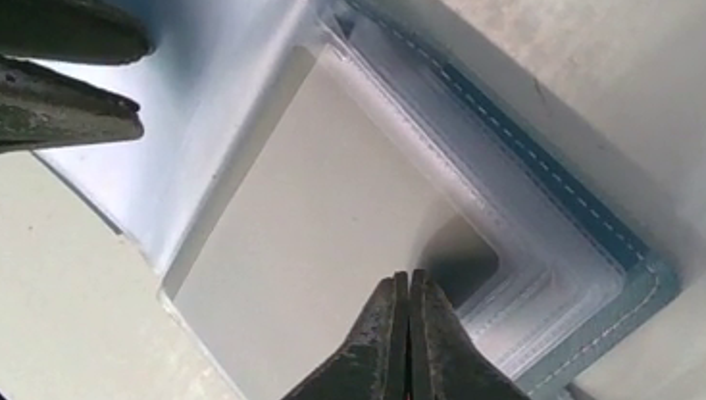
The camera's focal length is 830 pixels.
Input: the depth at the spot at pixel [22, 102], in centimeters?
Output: 15.5 centimeters, roughly.
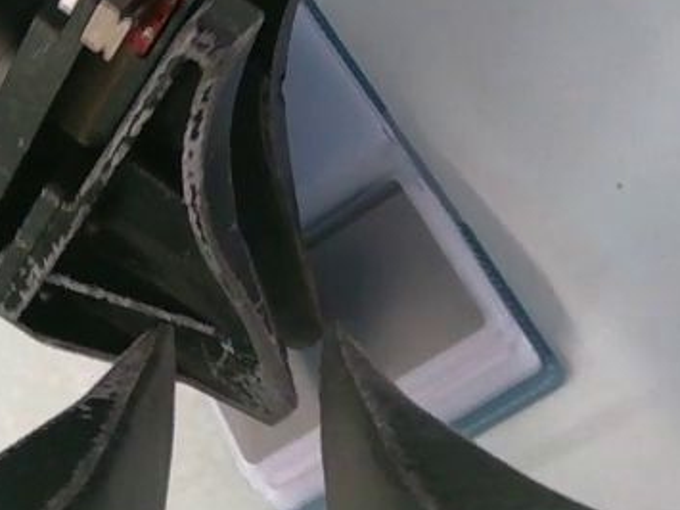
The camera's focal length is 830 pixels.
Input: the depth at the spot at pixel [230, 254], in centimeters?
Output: 19.1 centimeters, roughly.
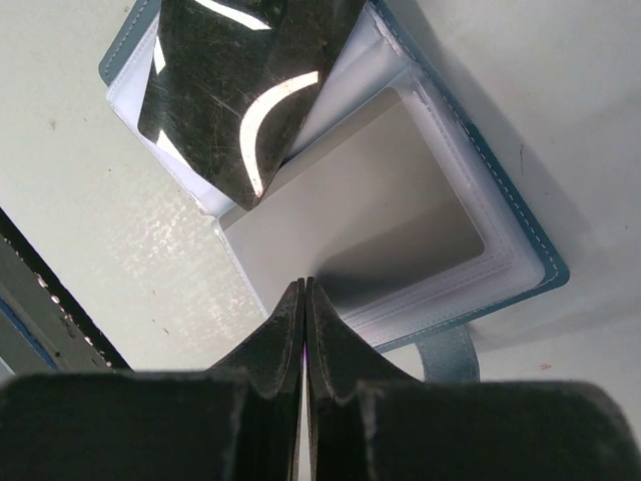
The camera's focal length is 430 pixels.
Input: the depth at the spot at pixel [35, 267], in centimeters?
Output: 26.2 centimeters, roughly.
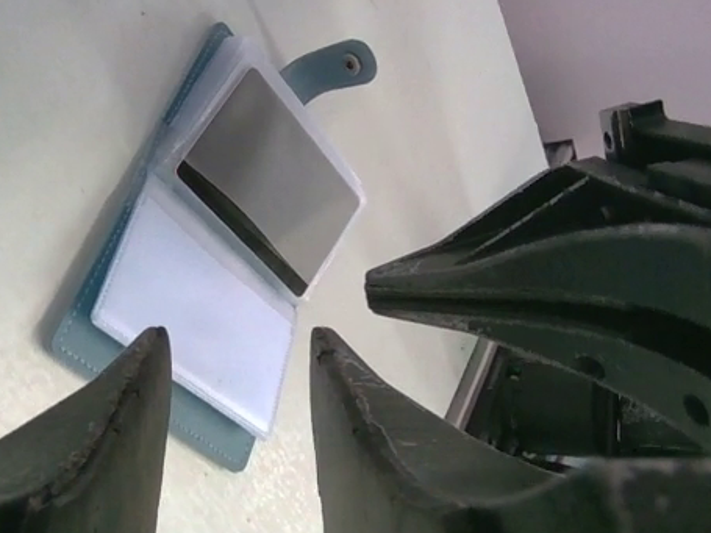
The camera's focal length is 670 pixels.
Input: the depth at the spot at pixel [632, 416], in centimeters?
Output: 42.6 centimeters, roughly.
